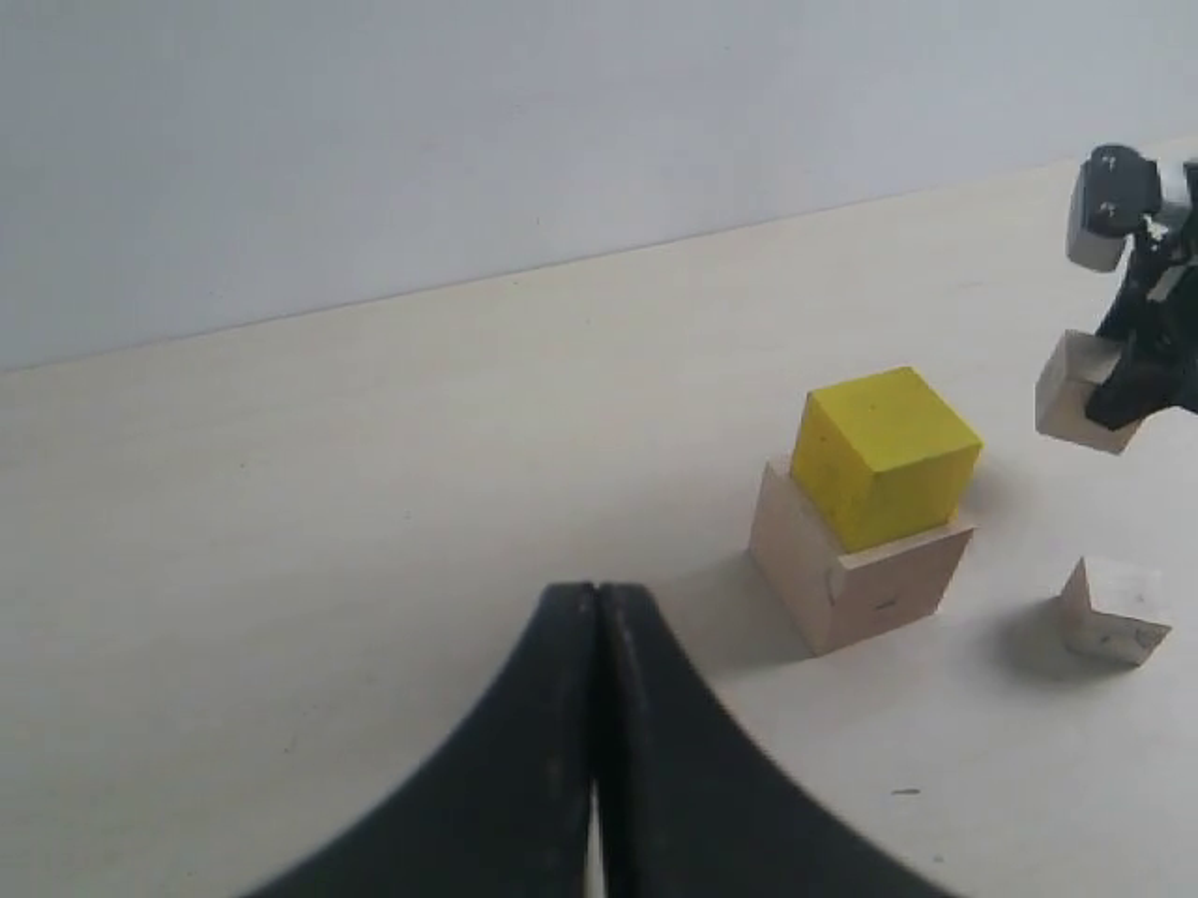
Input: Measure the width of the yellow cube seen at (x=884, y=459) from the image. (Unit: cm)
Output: 8.9 cm
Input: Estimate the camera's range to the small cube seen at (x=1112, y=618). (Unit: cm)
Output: 48.8 cm
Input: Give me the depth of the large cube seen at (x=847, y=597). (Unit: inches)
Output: 18.6 in
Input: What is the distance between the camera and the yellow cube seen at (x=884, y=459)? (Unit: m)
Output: 0.424 m
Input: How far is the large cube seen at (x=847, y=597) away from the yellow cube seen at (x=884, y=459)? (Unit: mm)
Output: 89 mm
